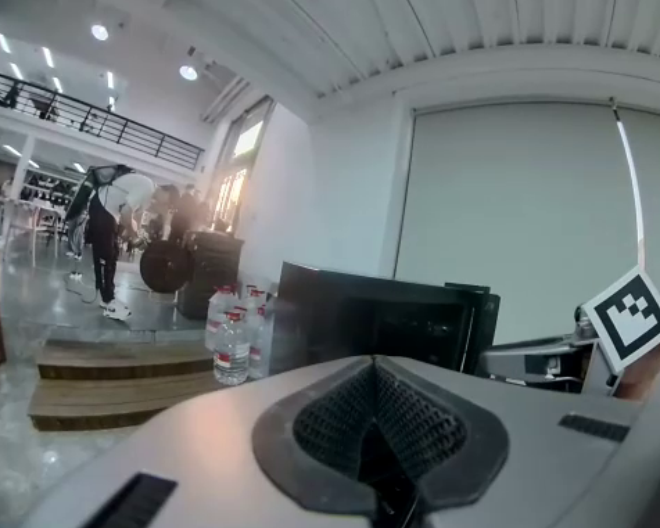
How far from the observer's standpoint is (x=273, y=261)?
2539 mm

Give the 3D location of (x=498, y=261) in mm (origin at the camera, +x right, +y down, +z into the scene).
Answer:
(1195, -12, 1201)

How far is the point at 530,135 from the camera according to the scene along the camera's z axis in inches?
40.70

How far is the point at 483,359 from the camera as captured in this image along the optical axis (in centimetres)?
17.6

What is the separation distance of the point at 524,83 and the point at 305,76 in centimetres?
229.4

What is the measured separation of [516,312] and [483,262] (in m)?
0.439

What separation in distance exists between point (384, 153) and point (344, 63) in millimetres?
1192

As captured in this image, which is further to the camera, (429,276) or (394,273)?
(394,273)

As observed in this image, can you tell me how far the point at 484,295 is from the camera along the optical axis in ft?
1.272

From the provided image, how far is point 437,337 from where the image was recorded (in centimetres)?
45.7

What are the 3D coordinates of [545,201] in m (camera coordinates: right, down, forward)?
(1.513, -0.452, 0.976)

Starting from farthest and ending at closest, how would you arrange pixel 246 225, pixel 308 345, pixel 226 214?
pixel 226 214 → pixel 246 225 → pixel 308 345

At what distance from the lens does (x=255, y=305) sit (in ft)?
6.090

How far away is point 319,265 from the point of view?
6.572ft

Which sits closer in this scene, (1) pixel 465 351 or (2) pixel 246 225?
(1) pixel 465 351

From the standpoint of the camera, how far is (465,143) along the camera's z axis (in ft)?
4.635

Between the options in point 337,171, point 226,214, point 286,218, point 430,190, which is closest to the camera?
point 430,190

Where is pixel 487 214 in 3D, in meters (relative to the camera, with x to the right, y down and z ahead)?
(1.172, -0.381, 1.274)

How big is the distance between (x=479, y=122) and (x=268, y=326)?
8.311ft

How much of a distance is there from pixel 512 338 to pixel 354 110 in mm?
2673

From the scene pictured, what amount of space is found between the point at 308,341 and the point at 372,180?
1693 mm

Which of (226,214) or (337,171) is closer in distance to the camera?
(337,171)

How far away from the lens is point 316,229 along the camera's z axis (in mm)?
2098
